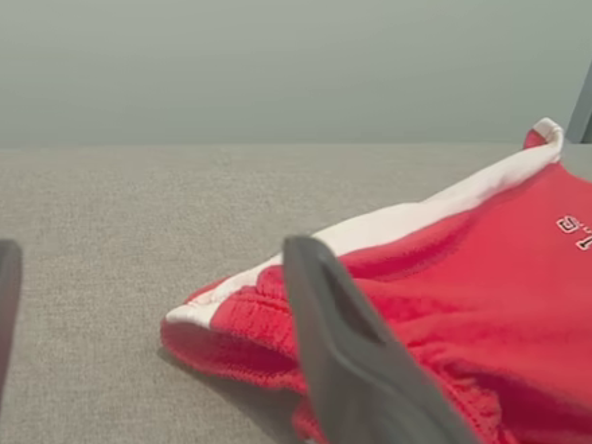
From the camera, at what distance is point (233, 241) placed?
13.31 inches

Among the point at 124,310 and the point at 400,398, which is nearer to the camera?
the point at 400,398

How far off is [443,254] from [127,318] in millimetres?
147

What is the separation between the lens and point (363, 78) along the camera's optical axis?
2.604 ft

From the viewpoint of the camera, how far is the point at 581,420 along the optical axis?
21.4 centimetres

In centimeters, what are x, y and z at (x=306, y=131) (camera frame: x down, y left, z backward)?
(-10.9, -1.0, -81.1)

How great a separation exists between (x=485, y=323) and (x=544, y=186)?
0.198 metres

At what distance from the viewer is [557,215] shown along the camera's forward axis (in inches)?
14.55

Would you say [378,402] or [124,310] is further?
[124,310]

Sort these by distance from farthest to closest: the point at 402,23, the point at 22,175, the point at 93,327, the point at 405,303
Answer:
the point at 402,23 > the point at 22,175 > the point at 93,327 > the point at 405,303

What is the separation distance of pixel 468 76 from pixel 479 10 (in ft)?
0.253

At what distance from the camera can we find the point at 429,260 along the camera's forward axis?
31.6 cm

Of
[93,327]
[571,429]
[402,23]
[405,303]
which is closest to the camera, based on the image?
[571,429]

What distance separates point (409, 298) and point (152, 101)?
21.91 inches

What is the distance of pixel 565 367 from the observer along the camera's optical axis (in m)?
0.218

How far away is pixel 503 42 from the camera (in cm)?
81.7

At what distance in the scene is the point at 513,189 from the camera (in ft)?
1.269

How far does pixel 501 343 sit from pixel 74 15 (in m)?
0.594

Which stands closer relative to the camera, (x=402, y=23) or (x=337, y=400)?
(x=337, y=400)

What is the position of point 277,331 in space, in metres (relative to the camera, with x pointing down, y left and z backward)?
(0.037, 0.007, -0.225)

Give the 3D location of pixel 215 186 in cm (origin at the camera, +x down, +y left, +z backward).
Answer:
(-2.1, 4.8, -39.6)

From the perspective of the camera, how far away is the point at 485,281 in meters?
0.311

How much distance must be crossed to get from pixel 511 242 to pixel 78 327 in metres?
0.209
